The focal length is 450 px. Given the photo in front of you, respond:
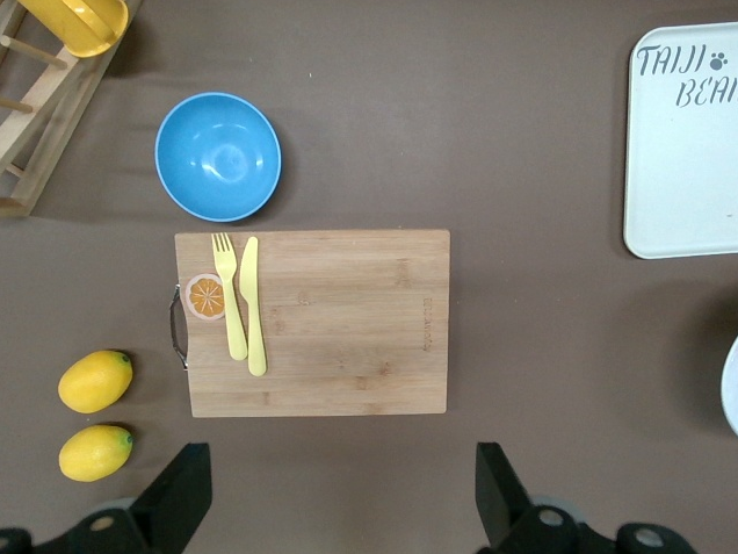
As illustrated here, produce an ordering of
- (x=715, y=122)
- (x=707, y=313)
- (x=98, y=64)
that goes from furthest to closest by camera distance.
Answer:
(x=707, y=313), (x=715, y=122), (x=98, y=64)

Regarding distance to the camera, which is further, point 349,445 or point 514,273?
point 349,445

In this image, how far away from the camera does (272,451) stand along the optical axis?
0.60 metres

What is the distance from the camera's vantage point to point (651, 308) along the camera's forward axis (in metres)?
0.57

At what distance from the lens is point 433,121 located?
1.739ft

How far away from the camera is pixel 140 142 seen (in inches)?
20.85

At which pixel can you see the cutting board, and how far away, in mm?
(347, 335), 560 mm

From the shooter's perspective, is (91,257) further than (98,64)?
Yes

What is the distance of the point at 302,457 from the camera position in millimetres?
603

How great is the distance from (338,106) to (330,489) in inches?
19.61

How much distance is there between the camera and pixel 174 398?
58.8cm

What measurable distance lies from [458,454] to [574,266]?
11.49 inches

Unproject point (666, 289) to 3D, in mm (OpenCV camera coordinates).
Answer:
(381, 16, 568)

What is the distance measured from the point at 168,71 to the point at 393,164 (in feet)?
0.92

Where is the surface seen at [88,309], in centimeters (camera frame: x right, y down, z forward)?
(-35.3, 4.1, 56.5)

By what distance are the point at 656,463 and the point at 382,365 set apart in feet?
1.35

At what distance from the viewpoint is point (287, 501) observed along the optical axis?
2.015 feet

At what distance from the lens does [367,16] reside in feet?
1.67
